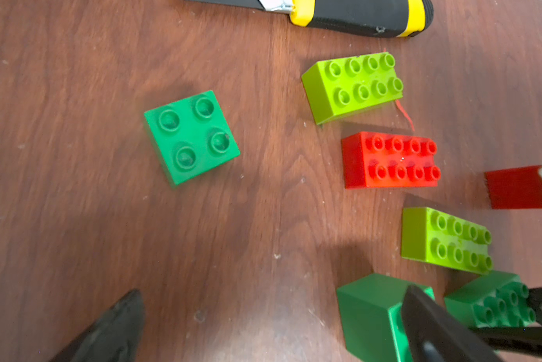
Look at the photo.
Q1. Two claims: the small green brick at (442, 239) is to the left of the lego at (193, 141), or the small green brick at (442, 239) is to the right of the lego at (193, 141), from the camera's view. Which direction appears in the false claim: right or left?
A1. Left.

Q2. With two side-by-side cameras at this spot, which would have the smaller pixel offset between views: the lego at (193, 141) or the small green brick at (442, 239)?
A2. The small green brick.

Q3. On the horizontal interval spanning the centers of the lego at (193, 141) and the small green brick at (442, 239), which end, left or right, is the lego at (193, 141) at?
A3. Left.

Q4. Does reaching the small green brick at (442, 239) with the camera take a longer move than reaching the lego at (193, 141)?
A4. Yes.

